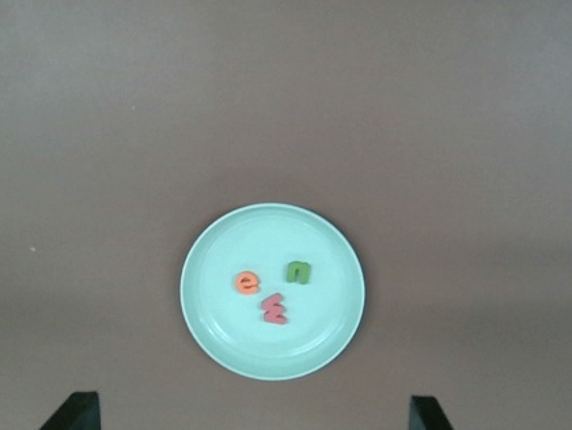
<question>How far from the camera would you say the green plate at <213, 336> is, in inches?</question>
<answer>Looks like 23.2 inches.</answer>
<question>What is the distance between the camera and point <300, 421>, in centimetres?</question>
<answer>Roughly 61.4 centimetres.</answer>
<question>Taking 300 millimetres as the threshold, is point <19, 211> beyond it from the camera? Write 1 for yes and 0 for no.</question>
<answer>1</answer>
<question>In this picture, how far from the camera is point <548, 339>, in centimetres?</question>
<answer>It's roughly 58.4 centimetres from the lens.</answer>
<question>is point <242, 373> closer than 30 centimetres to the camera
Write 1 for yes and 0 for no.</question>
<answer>0</answer>
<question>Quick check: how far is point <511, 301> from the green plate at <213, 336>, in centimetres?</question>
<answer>Close to 33.4 centimetres.</answer>
